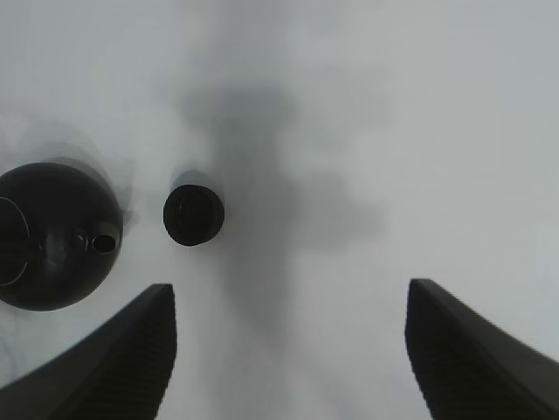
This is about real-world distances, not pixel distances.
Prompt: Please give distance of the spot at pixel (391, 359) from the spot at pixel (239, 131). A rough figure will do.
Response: About 0.20 metres.

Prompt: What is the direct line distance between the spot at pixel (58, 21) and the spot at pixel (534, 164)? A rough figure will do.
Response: About 0.41 metres.

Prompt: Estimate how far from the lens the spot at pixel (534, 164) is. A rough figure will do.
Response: About 0.28 metres.

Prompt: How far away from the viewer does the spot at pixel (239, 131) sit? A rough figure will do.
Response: About 0.35 metres.

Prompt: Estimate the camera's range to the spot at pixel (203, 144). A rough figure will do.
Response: About 0.36 metres.

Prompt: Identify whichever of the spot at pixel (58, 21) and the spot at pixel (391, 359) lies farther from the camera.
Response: The spot at pixel (58, 21).

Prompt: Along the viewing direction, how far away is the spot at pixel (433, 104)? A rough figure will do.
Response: About 0.30 metres.

